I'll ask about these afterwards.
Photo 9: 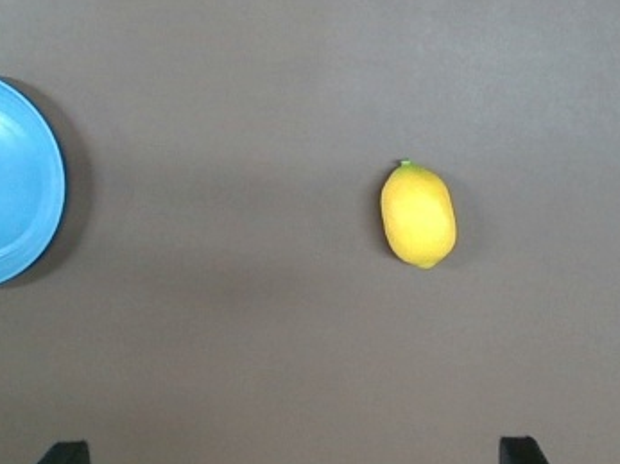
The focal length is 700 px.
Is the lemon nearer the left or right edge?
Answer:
Right
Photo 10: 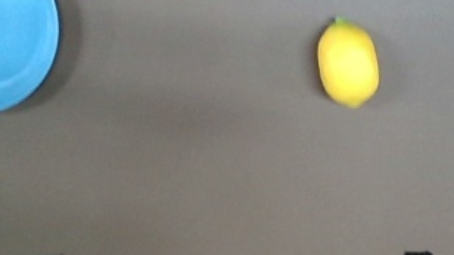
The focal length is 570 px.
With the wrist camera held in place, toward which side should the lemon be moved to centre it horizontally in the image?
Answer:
Left
